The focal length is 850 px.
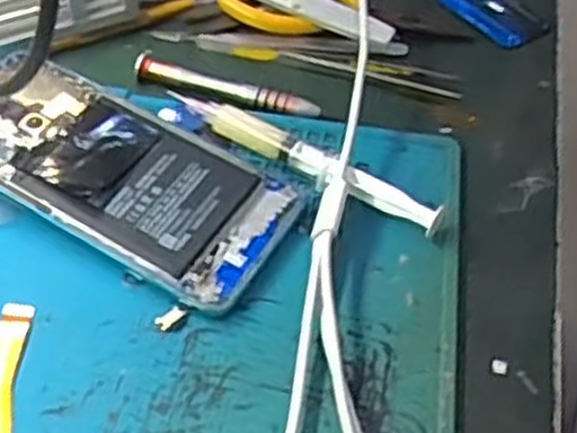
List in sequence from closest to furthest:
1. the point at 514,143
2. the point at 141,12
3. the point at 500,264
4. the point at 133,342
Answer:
the point at 133,342, the point at 500,264, the point at 514,143, the point at 141,12

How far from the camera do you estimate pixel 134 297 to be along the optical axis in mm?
332

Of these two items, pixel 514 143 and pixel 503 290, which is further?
pixel 514 143

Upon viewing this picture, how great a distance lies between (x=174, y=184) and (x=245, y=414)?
0.104 metres

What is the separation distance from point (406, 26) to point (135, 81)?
143 mm

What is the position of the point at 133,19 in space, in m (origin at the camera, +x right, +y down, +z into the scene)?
(-0.081, -0.103, 0.436)

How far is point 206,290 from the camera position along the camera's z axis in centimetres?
32.9

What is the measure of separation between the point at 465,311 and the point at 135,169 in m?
0.147

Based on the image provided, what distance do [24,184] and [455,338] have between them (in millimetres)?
184

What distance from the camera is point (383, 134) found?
396 mm

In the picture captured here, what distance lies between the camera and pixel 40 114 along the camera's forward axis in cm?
37.3

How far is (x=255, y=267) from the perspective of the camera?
338 mm

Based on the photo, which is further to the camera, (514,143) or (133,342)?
(514,143)

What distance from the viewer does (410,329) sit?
0.331 m

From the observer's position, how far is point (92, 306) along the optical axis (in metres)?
0.331

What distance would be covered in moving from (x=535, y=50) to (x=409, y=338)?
189mm

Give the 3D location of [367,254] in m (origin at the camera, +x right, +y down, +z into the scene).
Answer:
(0.032, 0.015, 0.354)

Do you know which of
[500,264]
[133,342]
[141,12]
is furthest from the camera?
[141,12]

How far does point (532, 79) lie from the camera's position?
42.6cm

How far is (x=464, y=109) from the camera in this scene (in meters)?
0.411

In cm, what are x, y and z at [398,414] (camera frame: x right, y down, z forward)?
(3.8, 7.0, 30.9)

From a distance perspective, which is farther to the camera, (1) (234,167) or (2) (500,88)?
(2) (500,88)

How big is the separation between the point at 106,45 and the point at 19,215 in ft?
0.409
